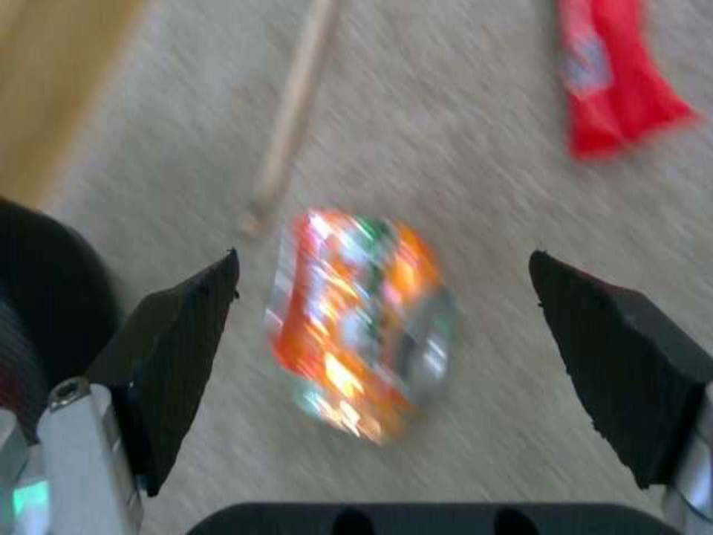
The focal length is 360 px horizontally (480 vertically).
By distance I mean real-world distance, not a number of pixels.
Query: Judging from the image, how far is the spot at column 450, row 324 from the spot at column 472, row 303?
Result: 16 mm
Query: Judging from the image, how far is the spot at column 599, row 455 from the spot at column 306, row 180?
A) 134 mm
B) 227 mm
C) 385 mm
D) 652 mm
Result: B
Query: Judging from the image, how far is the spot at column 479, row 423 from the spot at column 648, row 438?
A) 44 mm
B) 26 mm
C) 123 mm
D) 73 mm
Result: C
